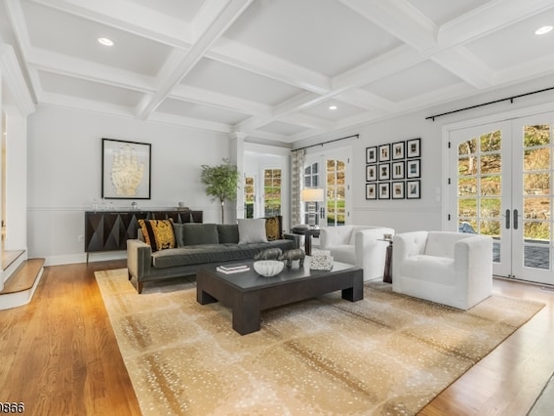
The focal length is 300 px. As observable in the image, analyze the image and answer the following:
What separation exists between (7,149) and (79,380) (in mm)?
4517

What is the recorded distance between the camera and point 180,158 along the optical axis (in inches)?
258

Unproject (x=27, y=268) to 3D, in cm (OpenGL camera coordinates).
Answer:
(-347, -84, -431)

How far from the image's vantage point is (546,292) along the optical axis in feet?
11.6

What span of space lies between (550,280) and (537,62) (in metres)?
2.76

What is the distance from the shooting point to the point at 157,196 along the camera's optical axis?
20.6ft

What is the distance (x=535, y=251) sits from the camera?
12.9 feet

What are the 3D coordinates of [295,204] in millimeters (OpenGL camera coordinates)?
(467, 88, -7733)

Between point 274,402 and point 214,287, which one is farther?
point 214,287

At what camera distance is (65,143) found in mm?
5400

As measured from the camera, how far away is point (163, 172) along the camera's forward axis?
6342 millimetres

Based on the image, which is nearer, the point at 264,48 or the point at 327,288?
the point at 327,288

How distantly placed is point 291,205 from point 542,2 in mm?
5960

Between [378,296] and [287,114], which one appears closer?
[378,296]

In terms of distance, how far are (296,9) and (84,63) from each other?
289 cm

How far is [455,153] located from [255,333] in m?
4.21

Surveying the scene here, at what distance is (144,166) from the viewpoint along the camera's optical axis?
609 centimetres

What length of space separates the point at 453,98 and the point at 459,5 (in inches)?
81.0

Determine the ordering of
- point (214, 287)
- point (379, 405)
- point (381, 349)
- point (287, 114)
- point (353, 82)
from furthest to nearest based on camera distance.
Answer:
point (287, 114), point (353, 82), point (214, 287), point (381, 349), point (379, 405)

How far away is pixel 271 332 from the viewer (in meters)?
2.47

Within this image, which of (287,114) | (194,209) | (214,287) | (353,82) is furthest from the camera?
(194,209)

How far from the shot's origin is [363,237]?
398cm

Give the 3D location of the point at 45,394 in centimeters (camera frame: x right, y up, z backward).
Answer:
(-128, -103, -171)
